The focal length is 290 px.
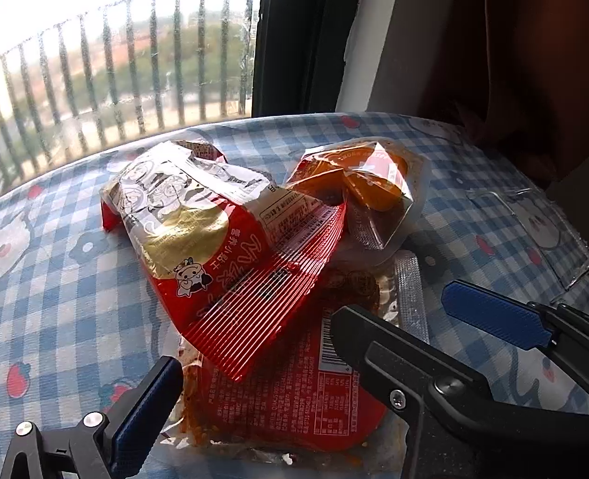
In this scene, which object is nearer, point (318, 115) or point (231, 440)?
point (231, 440)

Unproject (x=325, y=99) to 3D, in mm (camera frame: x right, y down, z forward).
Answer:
(49, -233, 436)

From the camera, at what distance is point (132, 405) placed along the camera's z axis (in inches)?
2.72

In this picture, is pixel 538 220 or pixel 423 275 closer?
pixel 423 275

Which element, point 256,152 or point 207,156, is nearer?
point 207,156

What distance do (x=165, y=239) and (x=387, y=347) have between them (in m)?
0.095

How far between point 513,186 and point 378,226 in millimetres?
291

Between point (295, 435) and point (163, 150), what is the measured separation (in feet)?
0.552

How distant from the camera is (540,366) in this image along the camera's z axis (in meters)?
0.127

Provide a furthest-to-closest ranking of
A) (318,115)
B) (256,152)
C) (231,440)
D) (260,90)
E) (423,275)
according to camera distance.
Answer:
1. (260,90)
2. (318,115)
3. (256,152)
4. (423,275)
5. (231,440)

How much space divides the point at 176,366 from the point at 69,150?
0.507 metres

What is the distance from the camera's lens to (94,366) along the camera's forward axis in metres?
0.108

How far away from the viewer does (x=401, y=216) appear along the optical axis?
15.0cm

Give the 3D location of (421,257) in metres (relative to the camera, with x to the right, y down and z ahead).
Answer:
(0.086, 0.010, 0.181)

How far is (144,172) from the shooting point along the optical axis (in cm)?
14.1

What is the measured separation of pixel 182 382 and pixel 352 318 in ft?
0.241

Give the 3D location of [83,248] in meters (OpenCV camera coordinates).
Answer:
(-0.144, 0.000, 0.158)

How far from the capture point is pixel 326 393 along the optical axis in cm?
10.1

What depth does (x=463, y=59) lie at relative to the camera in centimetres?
31.3

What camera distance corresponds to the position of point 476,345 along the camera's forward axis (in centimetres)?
13.8

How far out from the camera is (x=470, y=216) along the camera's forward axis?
22.3cm

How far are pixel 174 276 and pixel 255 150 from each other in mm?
171

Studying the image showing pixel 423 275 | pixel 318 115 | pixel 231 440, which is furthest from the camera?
pixel 318 115
